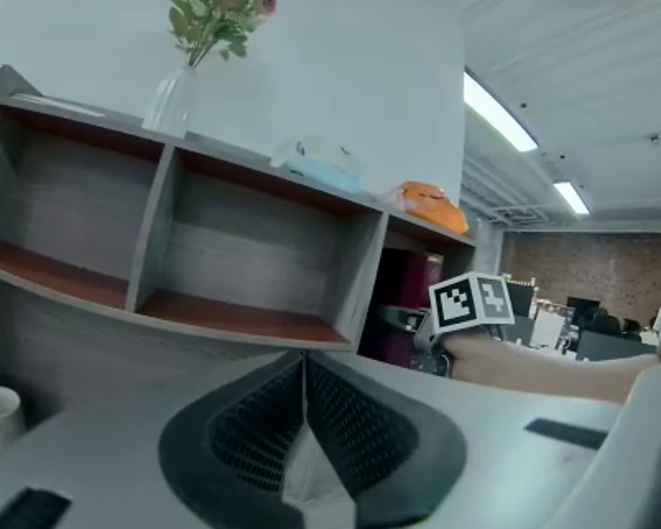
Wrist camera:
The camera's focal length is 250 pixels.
Operator: How far does the camera sit from the point at (124, 199)? No need to be exact.
Robot: 31 centimeters
Operator: The point at (106, 345) and the point at (328, 76): which one is nearer to the camera?
Robot: the point at (106, 345)
Operator: What depth does the camera see the point at (308, 45) at? No need to be exact.
Robot: 41 centimeters
